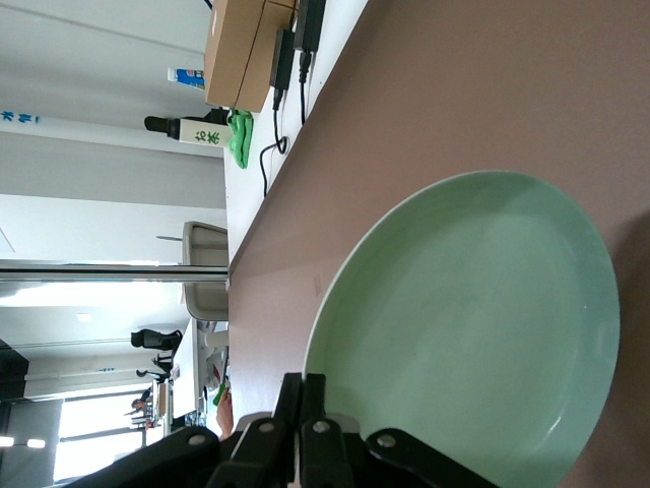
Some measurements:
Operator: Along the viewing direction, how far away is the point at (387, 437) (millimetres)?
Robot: Around 109mm
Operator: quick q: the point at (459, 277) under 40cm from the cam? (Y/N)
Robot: Y
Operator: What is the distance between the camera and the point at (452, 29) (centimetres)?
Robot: Around 34.2cm
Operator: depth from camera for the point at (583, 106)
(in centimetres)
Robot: Around 23.5cm
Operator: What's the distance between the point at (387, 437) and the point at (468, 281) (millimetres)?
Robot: Around 84mm
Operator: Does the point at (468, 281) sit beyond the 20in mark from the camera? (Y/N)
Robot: N
